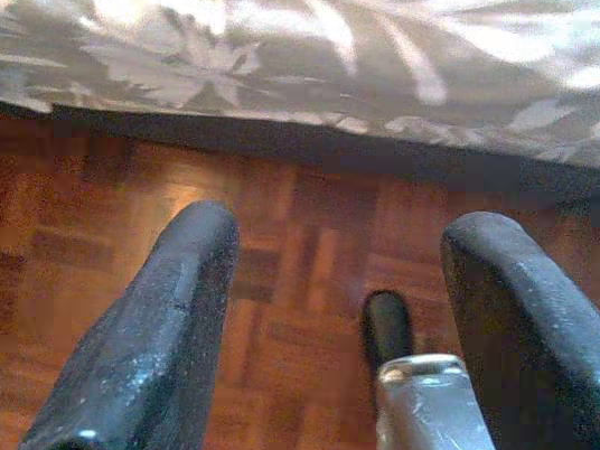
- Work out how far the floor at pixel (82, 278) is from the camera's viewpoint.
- 68.9cm.
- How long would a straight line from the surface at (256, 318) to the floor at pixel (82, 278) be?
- 27.3cm.
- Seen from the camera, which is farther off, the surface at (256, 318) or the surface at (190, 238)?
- The surface at (256, 318).
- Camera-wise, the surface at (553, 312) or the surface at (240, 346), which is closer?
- The surface at (553, 312).
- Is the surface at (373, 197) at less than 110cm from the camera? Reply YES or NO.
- YES.
